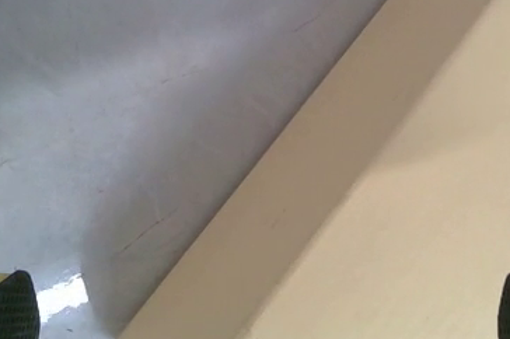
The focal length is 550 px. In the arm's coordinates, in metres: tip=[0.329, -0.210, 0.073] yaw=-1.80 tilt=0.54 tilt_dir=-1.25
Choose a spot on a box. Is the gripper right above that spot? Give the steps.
Box: pixel (454, 222)
Spot straight below the gripper: (167, 198)
Offset right in the picture ≈ 0.047 m
Offset up in the picture ≈ 0.003 m
Picture right, in the arm's axes = (cos(yaw), sin(yaw)) = (cos(-1.80), sin(-1.80)) = (-0.227, -0.974)
Picture up, in the arm's axes = (-sin(yaw), cos(yaw)) = (0.974, -0.227)
Move = offset right × picture right + offset up × picture up = 0.047 × (-0.227, -0.974) + 0.003 × (0.974, -0.227) = (-0.008, -0.046) m
Target = tip + move = (0.329, -0.210) + (-0.008, -0.046) = (0.321, -0.256) m
Length of the move = √((-0.008)² + (-0.046)²) = 0.047 m
Lined up (within 0.02 m)? 0.047 ≥ 0.02, so no
